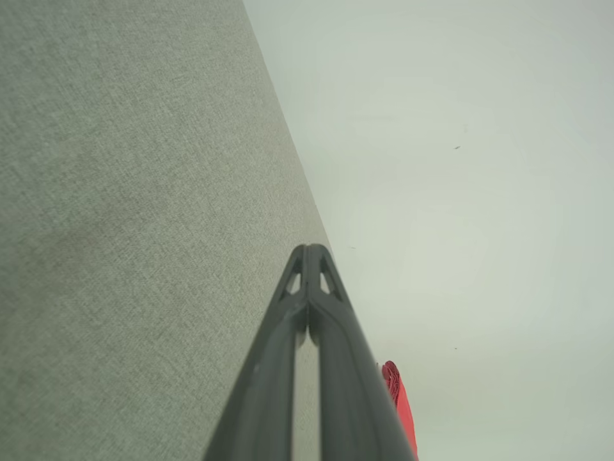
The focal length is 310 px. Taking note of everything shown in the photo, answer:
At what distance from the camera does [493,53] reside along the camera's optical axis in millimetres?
447

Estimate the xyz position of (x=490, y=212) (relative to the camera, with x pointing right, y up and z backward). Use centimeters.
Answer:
(34.6, 3.3, -58.7)

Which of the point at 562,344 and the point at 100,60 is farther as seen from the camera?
the point at 562,344

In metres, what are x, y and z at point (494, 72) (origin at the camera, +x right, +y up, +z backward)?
(0.285, 0.239, -0.461)

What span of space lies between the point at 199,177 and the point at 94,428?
122 millimetres

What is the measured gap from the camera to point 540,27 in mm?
407

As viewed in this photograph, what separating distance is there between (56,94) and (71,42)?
2.5cm

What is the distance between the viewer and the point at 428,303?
0.743m

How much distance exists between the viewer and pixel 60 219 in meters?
0.109

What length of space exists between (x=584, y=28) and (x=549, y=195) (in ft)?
0.858

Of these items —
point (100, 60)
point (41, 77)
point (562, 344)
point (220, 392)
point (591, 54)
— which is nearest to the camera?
point (41, 77)

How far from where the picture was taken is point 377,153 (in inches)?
22.46

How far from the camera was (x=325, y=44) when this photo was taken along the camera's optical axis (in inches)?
19.18

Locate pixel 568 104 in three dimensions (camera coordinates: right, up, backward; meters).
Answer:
(0.390, 0.188, -0.448)

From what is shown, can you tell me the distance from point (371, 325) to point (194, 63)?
0.768 m

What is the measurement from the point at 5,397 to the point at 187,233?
91 mm

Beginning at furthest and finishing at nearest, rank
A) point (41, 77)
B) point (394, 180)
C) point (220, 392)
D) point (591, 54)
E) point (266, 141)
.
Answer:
point (394, 180) → point (591, 54) → point (266, 141) → point (220, 392) → point (41, 77)

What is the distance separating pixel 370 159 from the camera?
0.578 meters

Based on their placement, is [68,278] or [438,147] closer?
[68,278]

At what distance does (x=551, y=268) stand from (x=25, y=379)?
0.781 meters

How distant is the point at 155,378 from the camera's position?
139 mm

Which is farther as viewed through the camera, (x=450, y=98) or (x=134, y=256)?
(x=450, y=98)

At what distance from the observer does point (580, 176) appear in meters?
0.504
